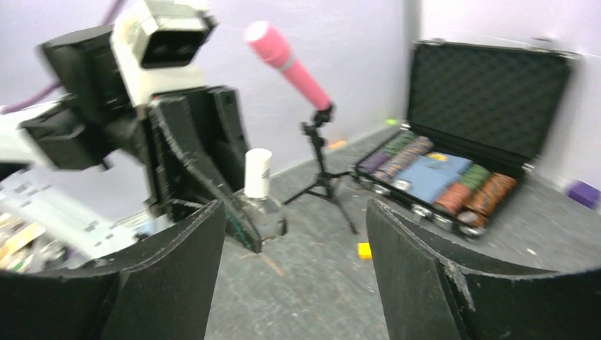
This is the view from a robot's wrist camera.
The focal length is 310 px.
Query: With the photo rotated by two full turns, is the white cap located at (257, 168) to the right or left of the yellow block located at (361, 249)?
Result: left
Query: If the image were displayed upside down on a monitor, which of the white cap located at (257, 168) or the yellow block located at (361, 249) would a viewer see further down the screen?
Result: the white cap
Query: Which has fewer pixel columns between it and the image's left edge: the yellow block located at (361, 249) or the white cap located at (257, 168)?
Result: the white cap
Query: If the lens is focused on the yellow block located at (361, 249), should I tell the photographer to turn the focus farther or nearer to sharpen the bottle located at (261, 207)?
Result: nearer
